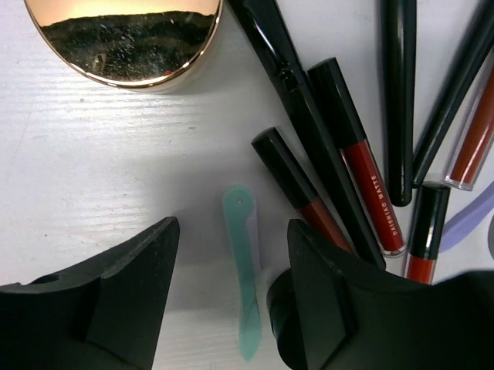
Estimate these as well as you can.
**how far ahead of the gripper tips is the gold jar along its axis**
0.5 cm

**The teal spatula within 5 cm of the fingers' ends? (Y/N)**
Y

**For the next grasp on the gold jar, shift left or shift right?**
left

